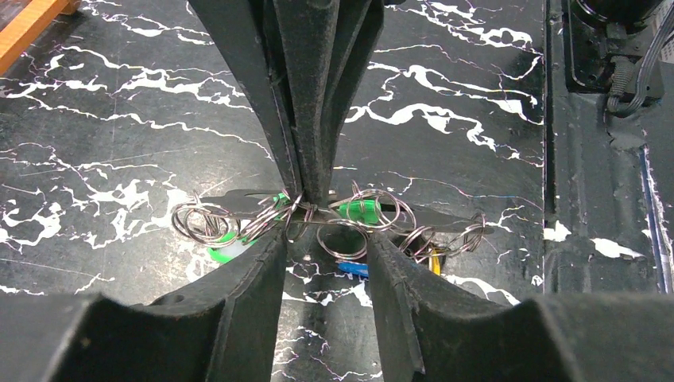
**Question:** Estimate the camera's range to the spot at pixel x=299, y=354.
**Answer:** 19.2 cm

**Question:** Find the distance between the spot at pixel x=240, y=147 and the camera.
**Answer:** 24.9 cm

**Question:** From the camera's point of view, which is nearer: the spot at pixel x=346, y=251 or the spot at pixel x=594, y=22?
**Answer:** the spot at pixel x=346, y=251

